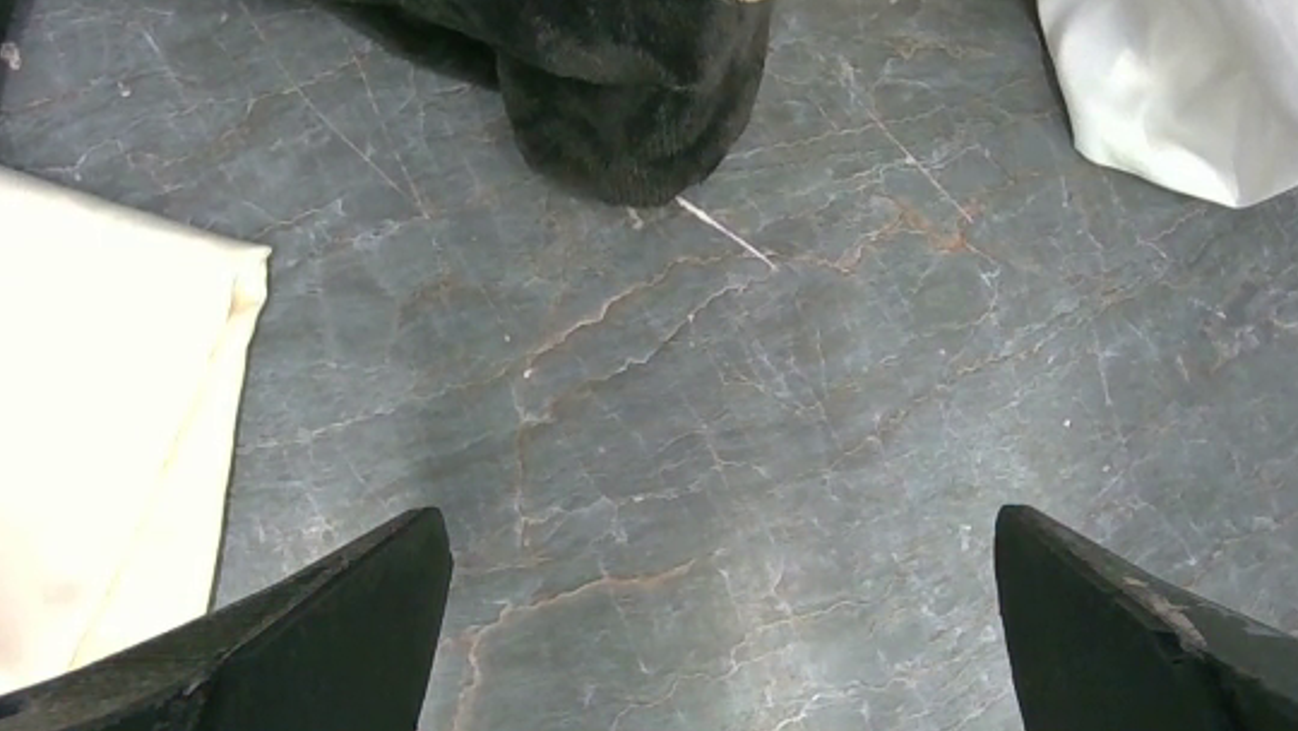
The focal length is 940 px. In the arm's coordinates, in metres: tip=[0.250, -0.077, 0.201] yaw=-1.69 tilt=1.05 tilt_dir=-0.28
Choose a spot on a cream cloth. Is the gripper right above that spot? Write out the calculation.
Cream cloth: pixel (99, 318)
Where the gripper would land: (577, 532)
Error right in the picture ≈ -0.151 m
Error up in the picture ≈ 0.068 m
Picture right, in the arm's axes = (cos(yaw), sin(yaw)) = (cos(-1.69), sin(-1.69)) = (-0.119, -0.993)
Picture up, in the arm's axes = (-sin(yaw), cos(yaw)) = (0.993, -0.119)
Move = error right * picture right + error up * picture up = -0.151 * (-0.119, -0.993) + 0.068 * (0.993, -0.119) = (0.085, 0.142) m
Goal = tip + move = (0.250, -0.077) + (0.085, 0.142) = (0.335, 0.065) m
Distance to move = sqrt(0.085^2 + 0.142^2) = 0.165 m
Lined up (within 0.02 m)? 0.165 >= 0.02, so no
